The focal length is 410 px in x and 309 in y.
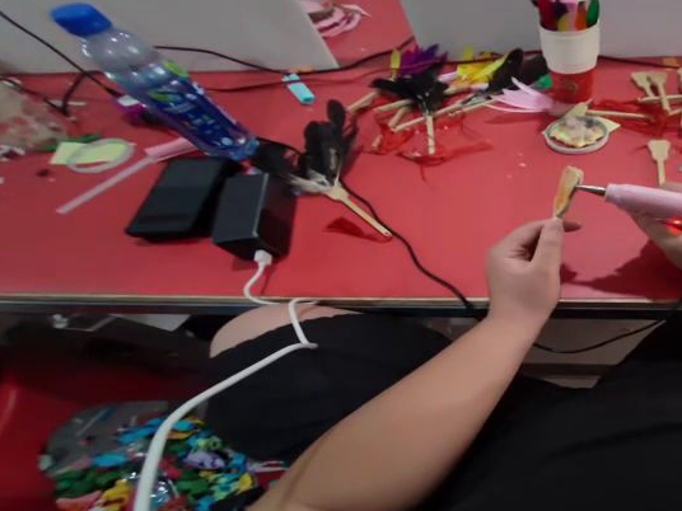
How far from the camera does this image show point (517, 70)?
24.81 inches

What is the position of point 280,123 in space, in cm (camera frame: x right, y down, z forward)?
(-6.9, -25.4, 79.5)

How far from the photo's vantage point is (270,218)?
59.4 centimetres

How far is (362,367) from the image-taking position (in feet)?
1.37

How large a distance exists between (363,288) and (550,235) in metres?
0.24

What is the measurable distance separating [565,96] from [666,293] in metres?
0.42

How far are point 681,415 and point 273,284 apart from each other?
47.1cm

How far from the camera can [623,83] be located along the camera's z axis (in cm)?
56.8

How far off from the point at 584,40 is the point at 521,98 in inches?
5.02

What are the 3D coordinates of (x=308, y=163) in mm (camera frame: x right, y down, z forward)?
(-31, -159, 681)

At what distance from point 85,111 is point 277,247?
1.852 ft

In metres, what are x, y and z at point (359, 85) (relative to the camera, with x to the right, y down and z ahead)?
(0.037, -0.347, 0.780)

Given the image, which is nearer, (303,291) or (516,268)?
(516,268)

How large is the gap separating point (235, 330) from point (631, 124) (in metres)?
0.57

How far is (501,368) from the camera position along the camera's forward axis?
0.33m

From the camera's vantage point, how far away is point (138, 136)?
91.0cm

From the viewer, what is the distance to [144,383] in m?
1.36

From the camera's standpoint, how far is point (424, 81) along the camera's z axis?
727 mm

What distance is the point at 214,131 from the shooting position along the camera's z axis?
2.382 ft
